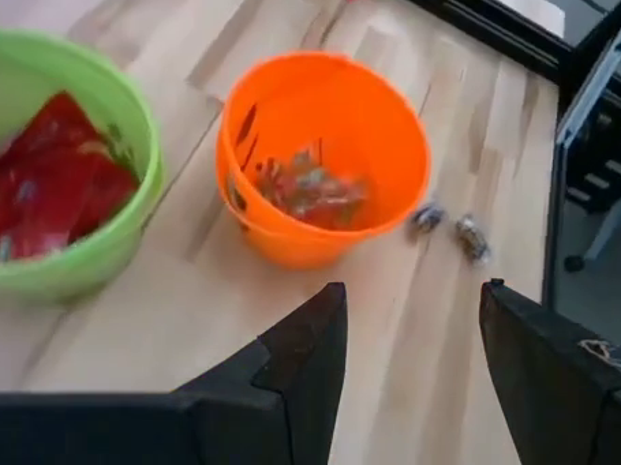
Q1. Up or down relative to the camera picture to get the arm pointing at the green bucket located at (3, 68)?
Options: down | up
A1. up

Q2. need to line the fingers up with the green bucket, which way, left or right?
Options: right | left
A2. left

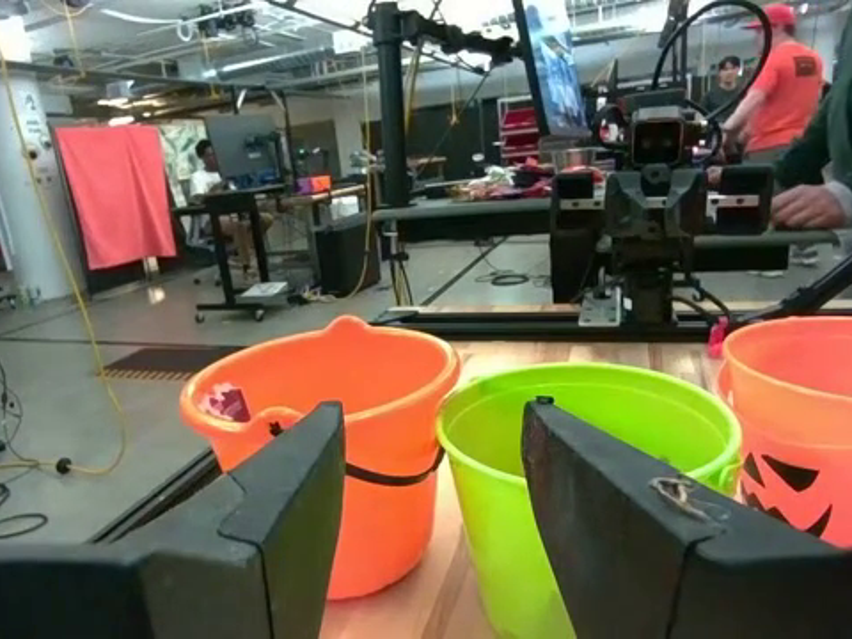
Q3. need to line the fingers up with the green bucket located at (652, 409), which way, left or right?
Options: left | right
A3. right

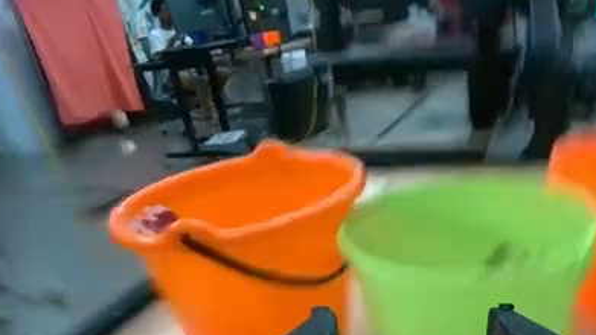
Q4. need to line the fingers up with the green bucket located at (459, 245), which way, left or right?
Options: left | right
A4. right

